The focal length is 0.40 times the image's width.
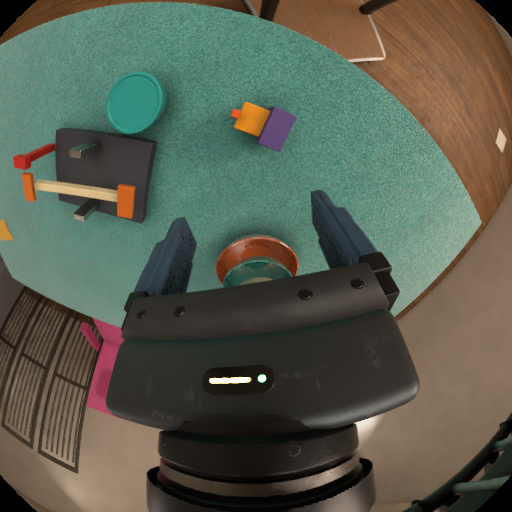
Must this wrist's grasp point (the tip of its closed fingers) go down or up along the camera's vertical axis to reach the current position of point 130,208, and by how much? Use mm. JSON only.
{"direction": "up", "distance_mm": 52}

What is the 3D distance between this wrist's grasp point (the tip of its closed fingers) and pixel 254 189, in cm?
25.7

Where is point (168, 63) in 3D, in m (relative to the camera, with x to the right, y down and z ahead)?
(-0.148, -0.325, 0.209)

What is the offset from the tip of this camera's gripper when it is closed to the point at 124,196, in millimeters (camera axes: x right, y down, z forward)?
(-210, -69, 123)

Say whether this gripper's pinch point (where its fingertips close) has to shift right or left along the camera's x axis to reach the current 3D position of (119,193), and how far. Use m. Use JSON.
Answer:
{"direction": "left", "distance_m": 0.218}

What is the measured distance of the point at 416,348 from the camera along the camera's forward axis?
6.568 feet

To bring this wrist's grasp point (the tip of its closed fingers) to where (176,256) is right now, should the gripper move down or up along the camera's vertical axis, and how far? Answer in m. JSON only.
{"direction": "down", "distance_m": 0.029}

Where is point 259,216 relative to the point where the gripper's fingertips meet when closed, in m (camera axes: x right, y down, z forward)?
(0.012, -0.056, 0.276)

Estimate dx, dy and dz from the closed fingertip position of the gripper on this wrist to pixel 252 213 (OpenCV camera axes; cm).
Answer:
(-0.2, -6.1, 27.1)

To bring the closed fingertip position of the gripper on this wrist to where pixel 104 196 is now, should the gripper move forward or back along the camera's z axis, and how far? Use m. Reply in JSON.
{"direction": "forward", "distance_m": 0.121}

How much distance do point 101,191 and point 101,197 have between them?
0.011m

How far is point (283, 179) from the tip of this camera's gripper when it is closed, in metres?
0.260

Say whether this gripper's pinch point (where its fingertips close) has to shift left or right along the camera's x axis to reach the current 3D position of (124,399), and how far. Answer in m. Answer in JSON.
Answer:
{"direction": "left", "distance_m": 0.035}

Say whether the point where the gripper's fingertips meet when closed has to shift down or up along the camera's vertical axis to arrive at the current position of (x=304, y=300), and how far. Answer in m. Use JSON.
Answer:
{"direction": "down", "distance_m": 0.042}

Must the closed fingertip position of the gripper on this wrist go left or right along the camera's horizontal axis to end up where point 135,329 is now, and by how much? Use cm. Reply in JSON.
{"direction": "left", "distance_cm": 3.9}

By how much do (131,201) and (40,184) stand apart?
0.219 m

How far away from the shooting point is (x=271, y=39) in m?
0.194

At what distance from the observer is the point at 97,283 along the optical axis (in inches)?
21.68

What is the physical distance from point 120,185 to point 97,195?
58 millimetres

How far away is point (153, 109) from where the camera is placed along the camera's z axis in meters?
0.220
